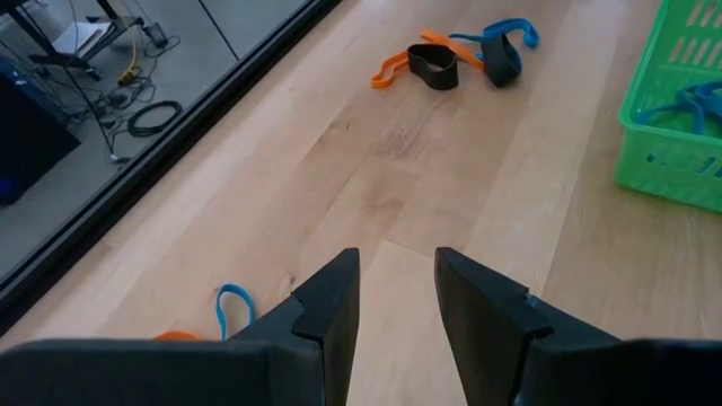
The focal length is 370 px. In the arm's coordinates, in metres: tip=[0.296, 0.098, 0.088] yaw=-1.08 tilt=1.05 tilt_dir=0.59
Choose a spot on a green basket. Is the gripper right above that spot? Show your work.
Green basket: at (670, 158)
Where the gripper would land: (419, 367)
Gap right in the picture ≈ 0.135 m
Gap up in the picture ≈ 0.078 m
Picture right, in the arm's axes = (cos(yaw), sin(yaw)) = (cos(-1.08), sin(-1.08)) = (0.471, -0.882)
Picture up, in the arm's axes = (-sin(yaw), cos(yaw)) = (0.882, 0.471)
Move = gap right × picture right + gap up × picture up = 0.135 × (0.471, -0.882) + 0.078 × (0.882, 0.471) = (0.132, -0.082) m
Goal = tip + move = (0.296, 0.098) + (0.132, -0.082) = (0.428, 0.016) m
Distance to move = √(0.132² + (-0.082)²) = 0.155 m
Lined up (within 0.02 m)? 0.155 ≥ 0.02, so no
